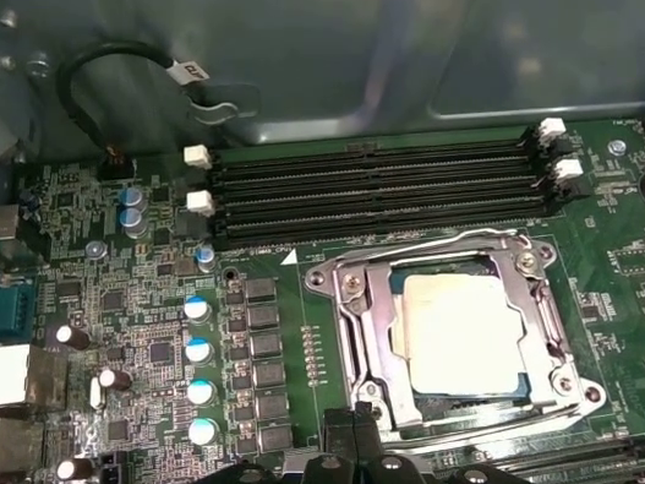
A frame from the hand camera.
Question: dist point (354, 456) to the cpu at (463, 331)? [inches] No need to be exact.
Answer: 3 inches

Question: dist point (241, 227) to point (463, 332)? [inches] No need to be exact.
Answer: 4 inches

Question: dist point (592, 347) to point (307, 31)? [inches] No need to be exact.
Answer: 6 inches

